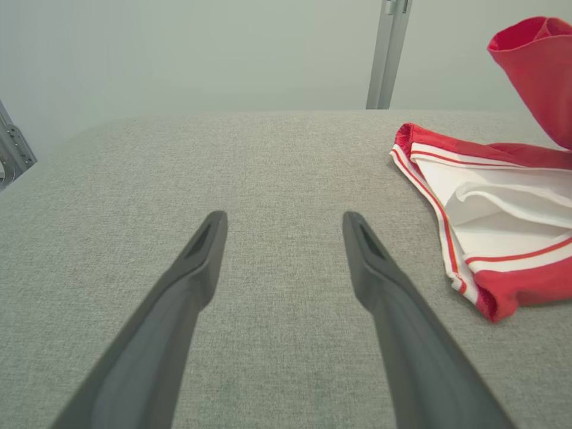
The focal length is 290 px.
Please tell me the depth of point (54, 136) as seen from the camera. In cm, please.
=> 79.6 cm.
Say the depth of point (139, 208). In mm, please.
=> 263 mm.
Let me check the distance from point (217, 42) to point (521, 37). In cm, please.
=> 62.8 cm.
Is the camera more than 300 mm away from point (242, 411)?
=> No.
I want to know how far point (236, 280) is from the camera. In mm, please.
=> 206 mm.
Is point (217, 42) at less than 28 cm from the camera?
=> No.
